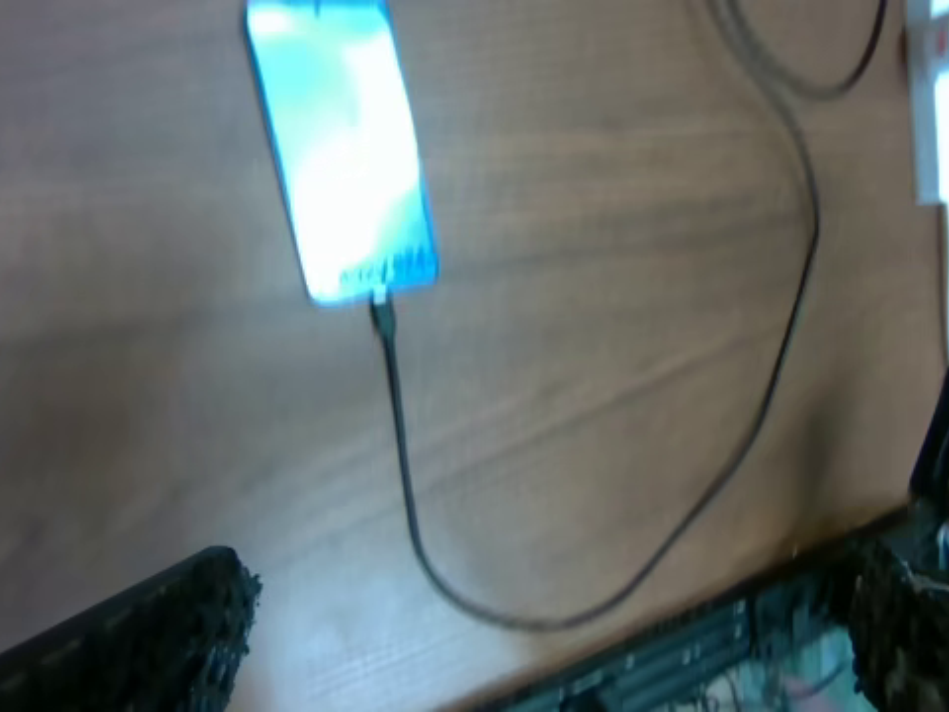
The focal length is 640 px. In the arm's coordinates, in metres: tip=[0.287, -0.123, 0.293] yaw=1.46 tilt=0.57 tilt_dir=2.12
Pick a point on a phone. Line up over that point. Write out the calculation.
Phone: pixel (325, 50)
Going straight down, the gripper lands at: (316, 357)
Error right in the image ~ 0.007 m
Error up in the image ~ 0.168 m
Image right, in the arm's axes = (cos(yaw), sin(yaw)) = (cos(1.46), sin(1.46)) = (0.111, 0.994)
Image up, in the arm's axes = (-sin(yaw), cos(yaw)) = (-0.994, 0.111)
Move = error right * image right + error up * image up = 0.007 * (0.111, 0.994) + 0.168 * (-0.994, 0.111) = (-0.166, 0.026) m
New position = tip + move = (0.287, -0.123) + (-0.166, 0.026) = (0.121, -0.097) m
Distance to move = sqrt((-0.166)**2 + 0.026**2) = 0.168 m
Lined up before the move (within 0.02 m)? 0.168 >= 0.02, so no
